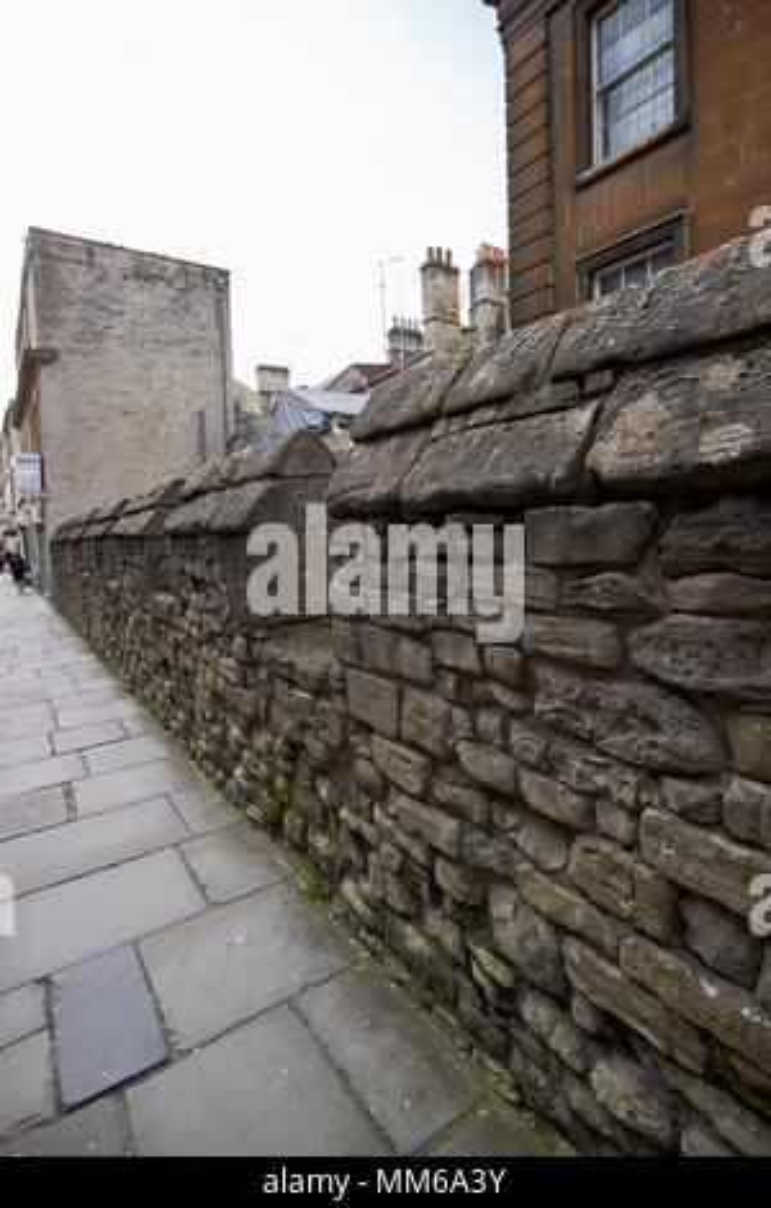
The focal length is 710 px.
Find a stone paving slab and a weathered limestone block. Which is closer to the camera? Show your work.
Stone paving slab: pixel (253, 1101), depth ≈ 164.1 cm
Weathered limestone block: pixel (502, 463), depth ≈ 149.0 cm
Depths: 149.0 < 164.1
Closer to the camera: weathered limestone block
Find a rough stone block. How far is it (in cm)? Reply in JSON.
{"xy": [630, 720], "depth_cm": 131.7}
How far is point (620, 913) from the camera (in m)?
1.36
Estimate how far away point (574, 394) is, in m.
1.42
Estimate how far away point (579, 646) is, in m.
1.39
